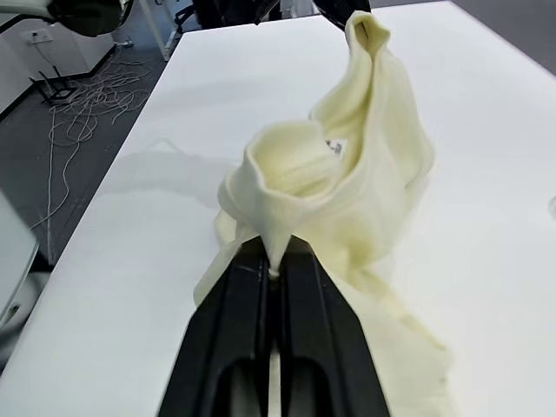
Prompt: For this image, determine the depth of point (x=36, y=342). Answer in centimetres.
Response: About 24.0cm.

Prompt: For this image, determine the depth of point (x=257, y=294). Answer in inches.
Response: Roughly 2.5in from the viewpoint.

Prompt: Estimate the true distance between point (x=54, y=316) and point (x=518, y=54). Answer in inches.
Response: Approximately 31.8in.

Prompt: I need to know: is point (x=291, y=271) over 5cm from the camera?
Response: Yes.

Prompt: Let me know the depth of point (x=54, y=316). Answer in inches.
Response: About 10.0in from the camera.

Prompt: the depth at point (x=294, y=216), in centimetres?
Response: The depth is 7.9cm.

